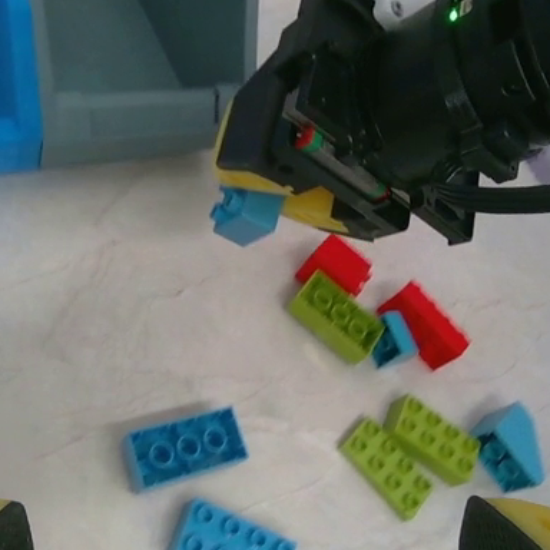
In a horizontally mirrored copy of this shot, the green brick seen at x=324, y=308 sits on which side of the blue brick seen at x=218, y=543, right or left? Answer in JSON.
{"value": "left"}
After the blue brick seen at x=218, y=543 and the green brick seen at x=324, y=308 trade places, the green brick seen at x=324, y=308 ends up on which side of where it started in the image, left or right? Answer in JSON.
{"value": "left"}
If the photo were mistakenly rotated 180 degrees and then flipped left-to-right, which side of centre would the green lego seen at x=426, y=436 be on, left or right? Answer in JSON.
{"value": "right"}
With y measured upward from the image's bottom edge, is the y of the blue brick seen at x=218, y=543 greater than the y of the green brick seen at x=324, y=308? Answer in JSON.
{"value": "no"}
